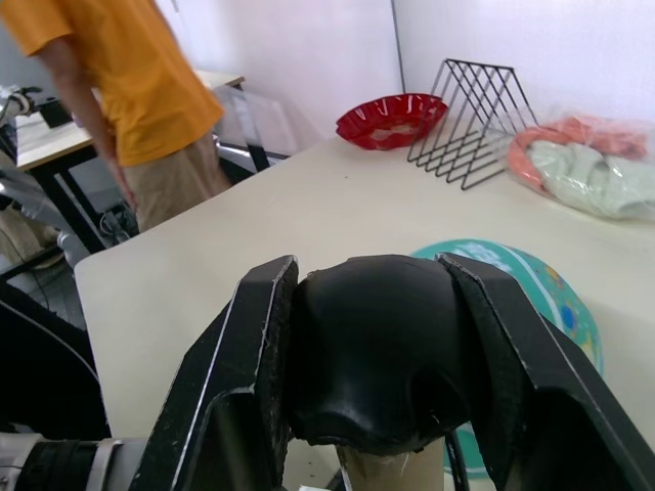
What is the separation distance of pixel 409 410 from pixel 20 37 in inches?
42.88

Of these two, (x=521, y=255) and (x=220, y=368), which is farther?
(x=521, y=255)

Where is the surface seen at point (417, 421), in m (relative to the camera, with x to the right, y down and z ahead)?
(0.014, 0.028, 0.064)

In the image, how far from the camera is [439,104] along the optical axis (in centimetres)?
85.8

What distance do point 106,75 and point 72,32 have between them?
0.327 feet

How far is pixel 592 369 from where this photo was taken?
60 millimetres

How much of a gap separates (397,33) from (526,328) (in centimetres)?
111.7

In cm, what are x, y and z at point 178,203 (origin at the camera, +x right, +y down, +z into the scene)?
(-38.4, -10.9, 104.3)

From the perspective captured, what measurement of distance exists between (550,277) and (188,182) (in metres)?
0.930

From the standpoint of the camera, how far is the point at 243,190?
34.13 inches

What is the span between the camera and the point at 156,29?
930mm

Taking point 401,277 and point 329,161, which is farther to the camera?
point 329,161

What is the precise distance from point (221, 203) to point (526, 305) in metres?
0.827

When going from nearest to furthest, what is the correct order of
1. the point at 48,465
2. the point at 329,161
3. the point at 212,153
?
the point at 48,465, the point at 329,161, the point at 212,153

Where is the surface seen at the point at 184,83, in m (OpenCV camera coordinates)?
(-0.344, -0.394, 0.972)

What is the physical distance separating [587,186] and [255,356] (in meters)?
0.593

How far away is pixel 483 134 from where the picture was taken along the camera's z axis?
2.526 feet

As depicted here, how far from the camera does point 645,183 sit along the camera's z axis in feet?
1.603

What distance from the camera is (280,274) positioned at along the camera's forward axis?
0.084 m

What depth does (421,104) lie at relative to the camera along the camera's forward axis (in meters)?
0.916

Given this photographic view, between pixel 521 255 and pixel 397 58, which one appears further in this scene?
pixel 397 58

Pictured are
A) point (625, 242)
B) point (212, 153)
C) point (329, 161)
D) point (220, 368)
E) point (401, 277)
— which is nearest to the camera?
point (220, 368)

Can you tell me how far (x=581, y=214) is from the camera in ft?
1.781
